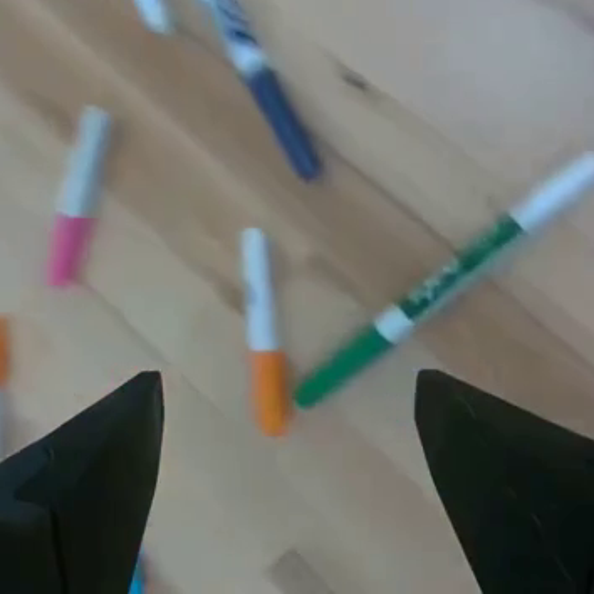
Were the photo reflected across its vertical midline, where would the green-and-white marker @ (564, 188) end up, left or right? Answer in JSON. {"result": "left"}
After rotating the picture a whole turn, is the blue marker @ (247, 57) on the right or left of the green-and-white marker @ (564, 188)? Answer in JSON. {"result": "left"}
When painting this scene from back to front, would the green-and-white marker @ (564, 188) be painted before the slim pink-capped white marker @ (76, 205)? Answer in JSON. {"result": "no"}
If the blue marker @ (247, 57) were moved halfway toward the slim pink-capped white marker @ (76, 205), would it then be left of the slim pink-capped white marker @ (76, 205) in the camera's view? Answer in JSON. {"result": "no"}
If the gripper's shell got scuffed by the slim pink-capped white marker @ (76, 205), which side, left or right in the camera's view, would the scuff least likely be on? Answer in JSON. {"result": "right"}
